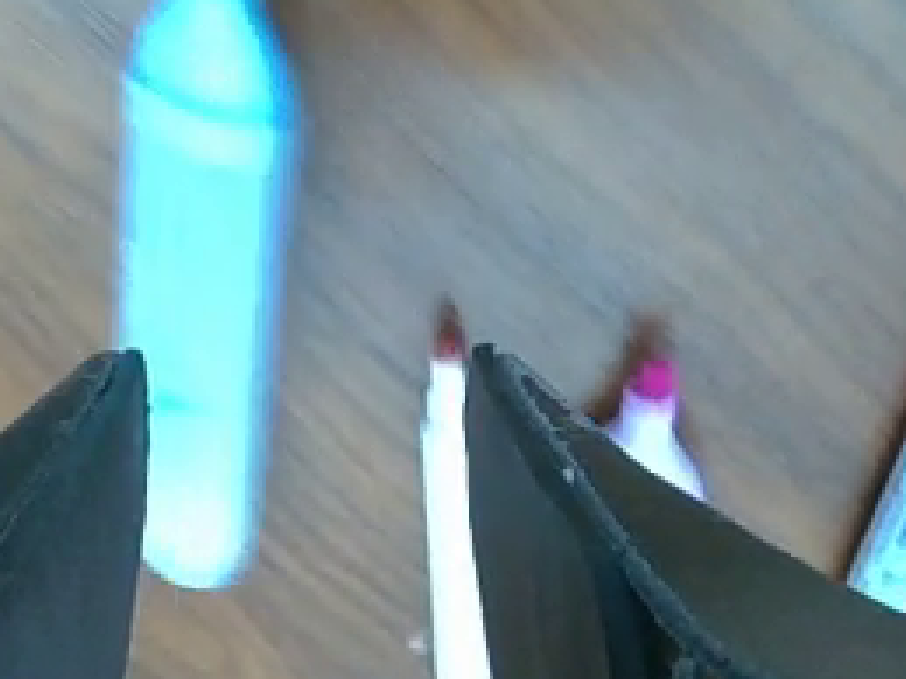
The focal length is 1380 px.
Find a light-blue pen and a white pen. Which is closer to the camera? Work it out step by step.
Light-blue pen: pixel (211, 113), depth ~ 16.9 cm
White pen: pixel (446, 593), depth ~ 21.9 cm
Comparison: 16.9 < 21.9
Closer to the camera: light-blue pen
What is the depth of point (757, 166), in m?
0.19
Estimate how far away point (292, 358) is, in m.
0.21
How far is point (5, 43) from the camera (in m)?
0.19
